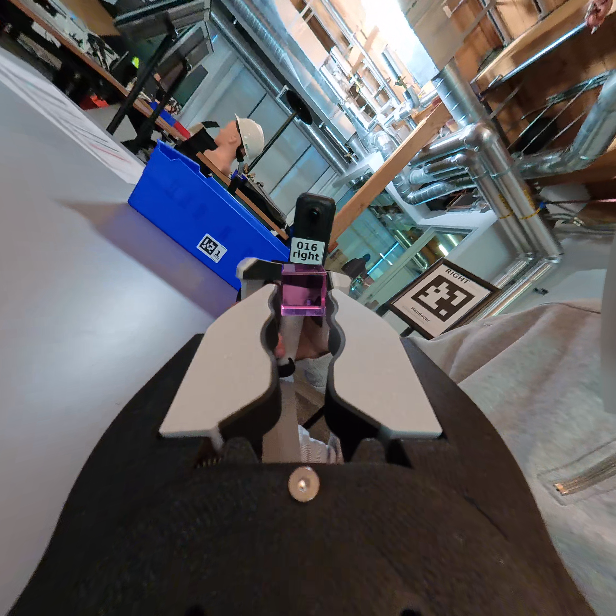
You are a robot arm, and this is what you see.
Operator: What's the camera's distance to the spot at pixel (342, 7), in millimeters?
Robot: 3389mm
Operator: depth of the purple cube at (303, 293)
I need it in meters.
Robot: 0.143m
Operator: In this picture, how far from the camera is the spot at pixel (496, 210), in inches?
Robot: 105.2in
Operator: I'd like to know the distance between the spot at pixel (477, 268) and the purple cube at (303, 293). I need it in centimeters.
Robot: 361.2cm
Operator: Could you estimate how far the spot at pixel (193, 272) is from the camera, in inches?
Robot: 14.7in
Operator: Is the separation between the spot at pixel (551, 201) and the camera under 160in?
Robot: yes
